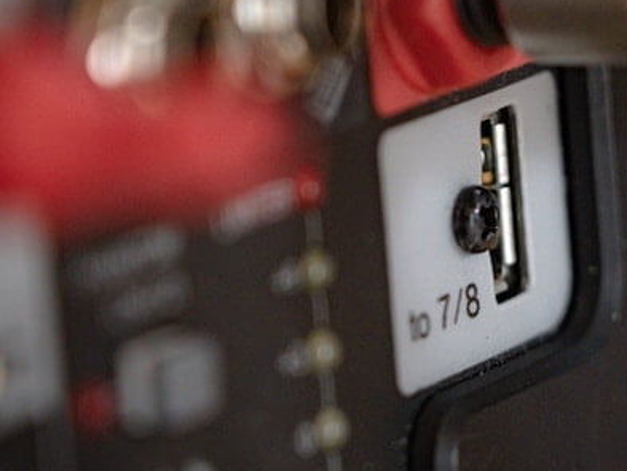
- What's the depth of the metal screw in this frame? Reply in plain English.
- The metal screw sits 27.0 cm from the camera.
- Work out how far the usb port located at x=506, y=201 is from the metal screw located at x=476, y=221. Reply in plain English.
- Going straight from the usb port located at x=506, y=201 to the metal screw located at x=476, y=221 covers 0.6 cm.
- Let me know the length of the usb port. Reply in plain English.
- The object referred to as the usb port is roughly 1.4 cm long.
